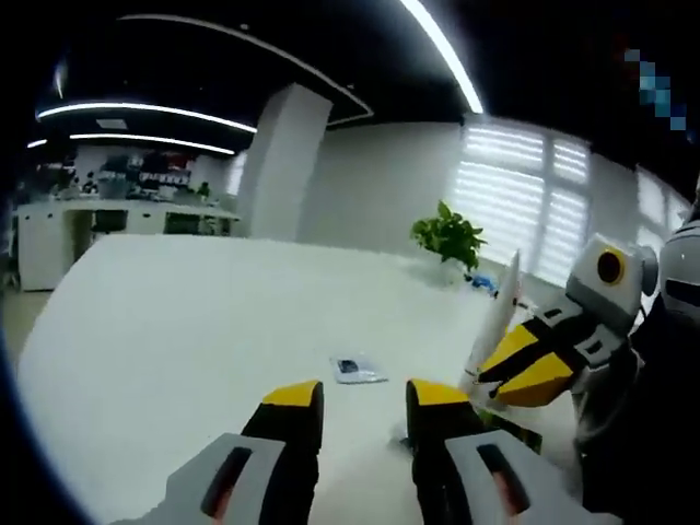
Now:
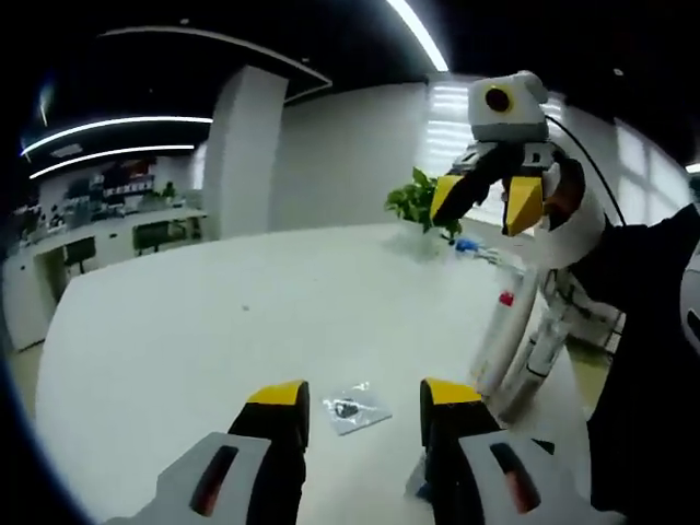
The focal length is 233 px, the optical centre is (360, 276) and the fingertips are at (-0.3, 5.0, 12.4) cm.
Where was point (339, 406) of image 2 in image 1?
[341, 362]
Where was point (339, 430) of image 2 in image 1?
[341, 379]
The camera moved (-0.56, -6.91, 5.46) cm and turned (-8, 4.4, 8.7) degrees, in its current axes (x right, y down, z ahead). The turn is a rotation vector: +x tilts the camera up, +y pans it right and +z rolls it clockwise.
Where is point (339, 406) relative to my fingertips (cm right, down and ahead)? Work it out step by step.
In image 1: (341, 362)
Lens distortion: too large to triangulate
Estimated depth: about 22.6 cm
Right of the camera: about -2.4 cm
Down from the camera: about 14.2 cm
Offset = (right, down, depth) - fingertips = (-2.4, 14.2, 22.6) - (-0.3, 5.0, 12.4) = (-2.1, 9.2, 10.2) cm
Would the fingertips close on that exact spot? no
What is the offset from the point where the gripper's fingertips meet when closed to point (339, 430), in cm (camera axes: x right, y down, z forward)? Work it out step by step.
In image 1: (341, 379)
Lens distortion: too large to triangulate
Estimated depth: about 19.5 cm
Right of the camera: about -2.1 cm
Down from the camera: about 15.3 cm
Offset = (right, down, depth) - fingertips = (-2.1, 15.3, 19.5) - (-0.3, 5.0, 12.4) = (-1.8, 10.3, 7.1) cm
Would the fingertips close on that exact spot? no
